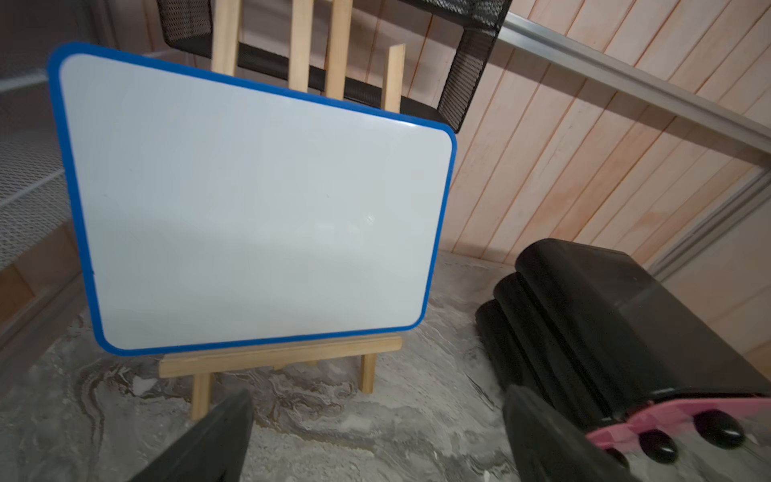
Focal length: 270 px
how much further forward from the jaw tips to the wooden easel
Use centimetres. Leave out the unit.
11.3
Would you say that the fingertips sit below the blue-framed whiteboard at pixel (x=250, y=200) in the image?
yes
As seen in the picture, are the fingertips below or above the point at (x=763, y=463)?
above
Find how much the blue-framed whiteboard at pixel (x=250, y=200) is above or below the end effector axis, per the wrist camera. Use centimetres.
2.6 up
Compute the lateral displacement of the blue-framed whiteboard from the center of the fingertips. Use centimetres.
9.4 to the left
